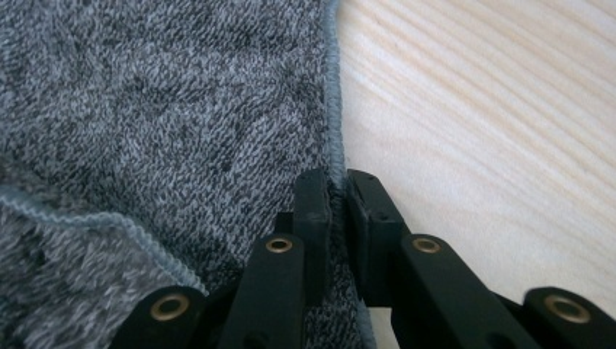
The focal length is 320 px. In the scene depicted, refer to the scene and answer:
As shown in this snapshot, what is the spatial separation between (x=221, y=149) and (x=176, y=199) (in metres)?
0.02

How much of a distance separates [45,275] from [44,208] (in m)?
0.02

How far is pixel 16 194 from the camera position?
9.3 cm

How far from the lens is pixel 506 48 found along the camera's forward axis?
13.3 centimetres

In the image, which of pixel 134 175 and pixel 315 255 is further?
pixel 134 175

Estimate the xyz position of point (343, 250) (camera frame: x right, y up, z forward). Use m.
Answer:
(0.010, -0.022, 0.090)

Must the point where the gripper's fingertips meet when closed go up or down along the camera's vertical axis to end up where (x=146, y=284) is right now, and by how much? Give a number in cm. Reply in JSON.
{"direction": "down", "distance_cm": 2.4}

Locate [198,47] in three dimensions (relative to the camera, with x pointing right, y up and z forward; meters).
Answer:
(-0.039, 0.045, 0.111)

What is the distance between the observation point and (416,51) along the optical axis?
0.435 feet

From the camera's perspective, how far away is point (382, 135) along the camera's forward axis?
123 millimetres

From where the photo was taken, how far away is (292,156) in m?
0.10

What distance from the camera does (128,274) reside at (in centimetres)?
8.7

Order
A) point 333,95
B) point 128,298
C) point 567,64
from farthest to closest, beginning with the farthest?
point 567,64 > point 333,95 > point 128,298

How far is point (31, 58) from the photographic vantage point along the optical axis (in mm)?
113

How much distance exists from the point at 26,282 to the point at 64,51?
0.261ft

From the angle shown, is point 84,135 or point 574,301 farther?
point 84,135

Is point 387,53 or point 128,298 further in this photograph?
point 387,53

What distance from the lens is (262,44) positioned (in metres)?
0.11

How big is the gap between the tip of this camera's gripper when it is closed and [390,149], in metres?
0.03

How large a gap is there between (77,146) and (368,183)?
3.54 inches

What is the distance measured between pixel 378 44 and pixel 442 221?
0.253 feet

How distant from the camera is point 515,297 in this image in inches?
4.21

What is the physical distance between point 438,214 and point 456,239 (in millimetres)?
11

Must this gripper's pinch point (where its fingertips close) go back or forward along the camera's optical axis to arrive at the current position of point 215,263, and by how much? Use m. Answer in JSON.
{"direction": "back", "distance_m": 0.023}

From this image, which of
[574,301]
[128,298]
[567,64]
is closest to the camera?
[574,301]

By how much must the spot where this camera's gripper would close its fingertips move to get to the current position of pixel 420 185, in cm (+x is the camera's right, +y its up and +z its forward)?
(3.3, 0.2, 0.5)

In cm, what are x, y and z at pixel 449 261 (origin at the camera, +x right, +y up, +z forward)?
(2.9, -1.8, 6.4)
